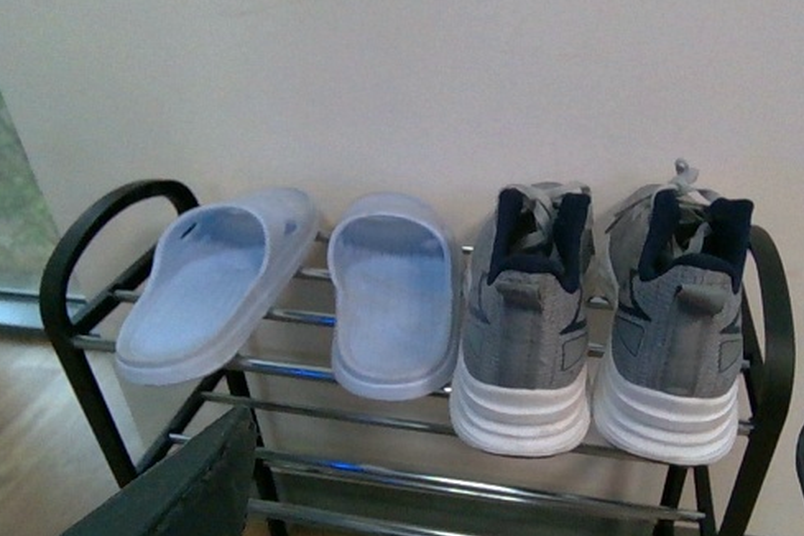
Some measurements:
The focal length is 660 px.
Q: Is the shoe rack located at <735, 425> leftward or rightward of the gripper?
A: Right.
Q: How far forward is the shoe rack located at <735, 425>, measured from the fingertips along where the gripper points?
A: About 7.4 inches.
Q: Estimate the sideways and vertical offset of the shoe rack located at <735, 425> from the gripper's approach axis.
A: Right: 5.2 inches, down: 6.7 inches.
